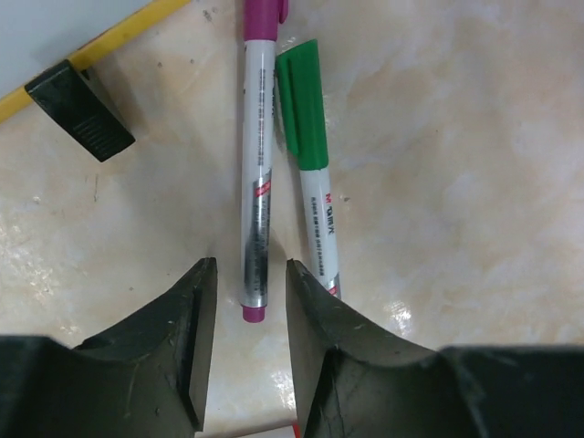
<question>Want the black clip closer to the image centre? Push it from which side, right or left? Return JSON.</question>
<answer>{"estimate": "left"}</answer>
<question>Imagine showing someone this image flipped left-to-right; which object would they see farther left, the purple marker at (256, 182) or the black clip? Return JSON.</question>
<answer>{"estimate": "the purple marker"}</answer>
